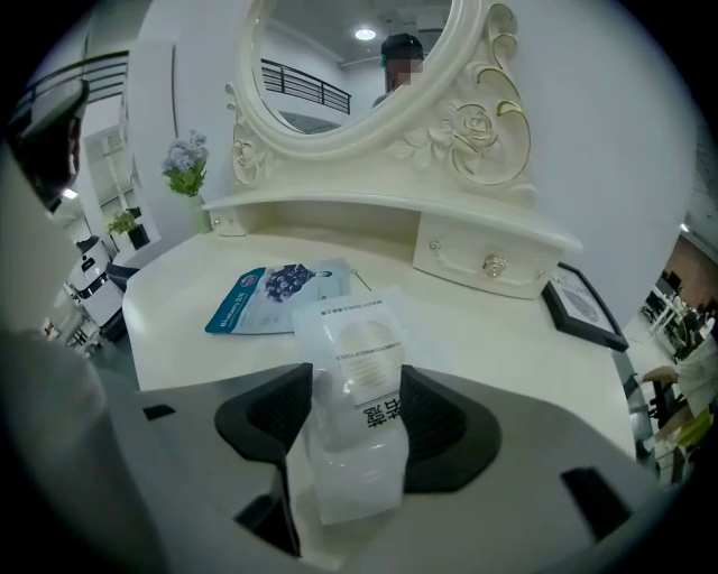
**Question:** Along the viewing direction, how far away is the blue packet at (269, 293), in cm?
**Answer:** 18.0

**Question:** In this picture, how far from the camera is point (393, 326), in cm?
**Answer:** 14.6

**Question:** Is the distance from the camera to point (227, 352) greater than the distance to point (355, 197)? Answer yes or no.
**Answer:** No

